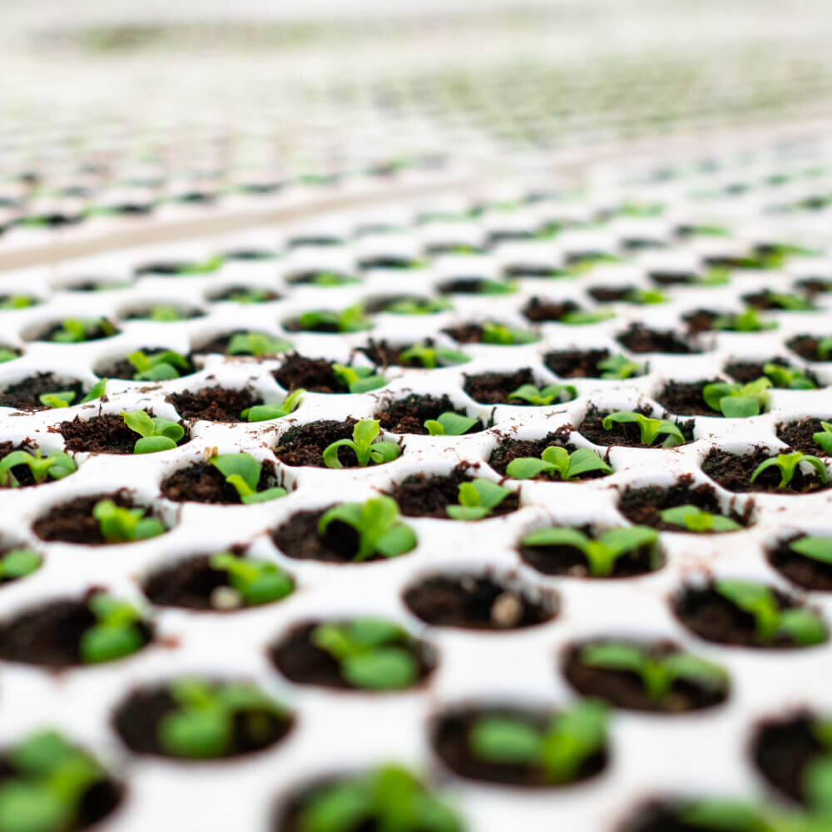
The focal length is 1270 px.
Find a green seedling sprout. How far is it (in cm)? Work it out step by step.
Pixel: (656, 666)
Endpoints: (581, 651), (727, 681)
Span in pixels = sqrt((727 - 581)^2 + (681 - 651)^2) = 149 px
Real span ≈ 2.5 cm
Distance = focal length * real span / span in pixels = 1270 * 2.5 / 149 = 21.3 cm
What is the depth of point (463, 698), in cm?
20.8
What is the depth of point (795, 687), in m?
0.210
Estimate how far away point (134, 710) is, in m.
0.206
